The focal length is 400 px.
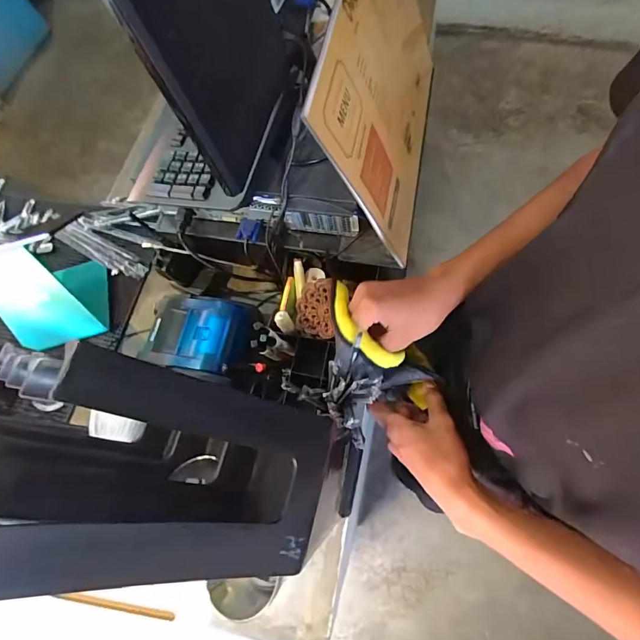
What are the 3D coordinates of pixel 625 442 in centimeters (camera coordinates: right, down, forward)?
(16.9, 6.6, 22.2)

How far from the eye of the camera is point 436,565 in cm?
136.3

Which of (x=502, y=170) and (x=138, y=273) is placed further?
(x=502, y=170)

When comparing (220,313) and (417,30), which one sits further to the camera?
(417,30)

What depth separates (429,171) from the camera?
6.056 feet

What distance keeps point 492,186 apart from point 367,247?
1659 millimetres

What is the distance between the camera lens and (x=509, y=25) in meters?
1.88

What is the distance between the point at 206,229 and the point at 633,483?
0.62 m

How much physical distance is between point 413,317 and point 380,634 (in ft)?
4.28

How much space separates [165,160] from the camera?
537mm

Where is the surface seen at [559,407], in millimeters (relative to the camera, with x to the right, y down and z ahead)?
(168, 60, 280)

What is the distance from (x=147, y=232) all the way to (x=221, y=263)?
0.22 metres

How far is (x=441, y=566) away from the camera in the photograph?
135.9 centimetres

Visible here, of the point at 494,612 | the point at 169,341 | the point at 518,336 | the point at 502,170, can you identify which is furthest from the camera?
the point at 502,170

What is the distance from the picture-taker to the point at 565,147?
1.83 metres

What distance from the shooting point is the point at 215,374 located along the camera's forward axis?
0.59 meters

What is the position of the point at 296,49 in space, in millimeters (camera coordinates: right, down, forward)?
(-28, -329, 454)

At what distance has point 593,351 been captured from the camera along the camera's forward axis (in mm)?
230

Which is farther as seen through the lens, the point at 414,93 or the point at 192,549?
the point at 414,93

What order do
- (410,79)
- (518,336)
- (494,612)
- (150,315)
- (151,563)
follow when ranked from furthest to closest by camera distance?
(410,79)
(494,612)
(150,315)
(518,336)
(151,563)

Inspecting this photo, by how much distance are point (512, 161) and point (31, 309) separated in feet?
6.62

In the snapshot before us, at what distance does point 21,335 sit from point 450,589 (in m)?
1.37

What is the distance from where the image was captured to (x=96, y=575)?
0.23 metres
